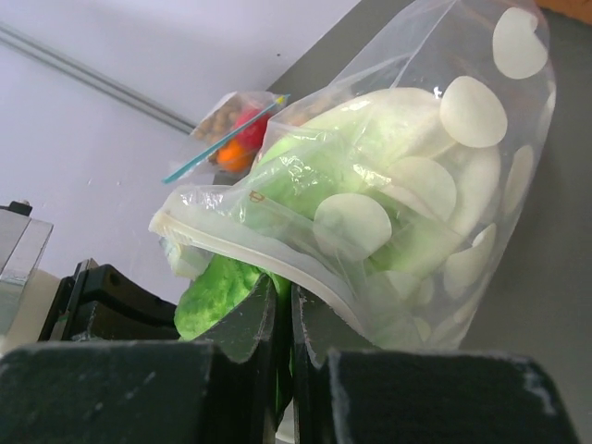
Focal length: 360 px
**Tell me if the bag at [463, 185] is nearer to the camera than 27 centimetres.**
Yes.

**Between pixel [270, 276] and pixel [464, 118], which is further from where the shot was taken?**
pixel [464, 118]

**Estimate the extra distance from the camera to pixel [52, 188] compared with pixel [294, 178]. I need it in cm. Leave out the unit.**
59.8

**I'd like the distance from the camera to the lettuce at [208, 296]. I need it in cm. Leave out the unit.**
16.0

